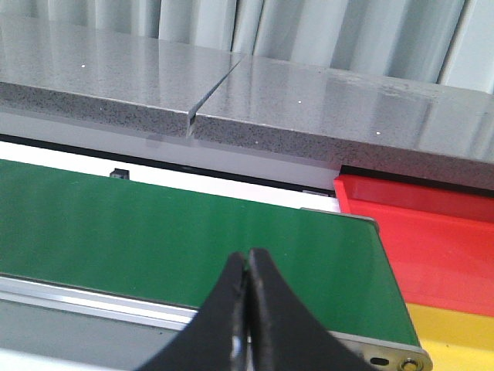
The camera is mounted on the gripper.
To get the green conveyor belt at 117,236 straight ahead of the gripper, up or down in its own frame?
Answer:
down
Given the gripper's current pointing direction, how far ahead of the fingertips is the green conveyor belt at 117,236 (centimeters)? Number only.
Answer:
16.5
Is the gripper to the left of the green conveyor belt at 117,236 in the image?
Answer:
Nope
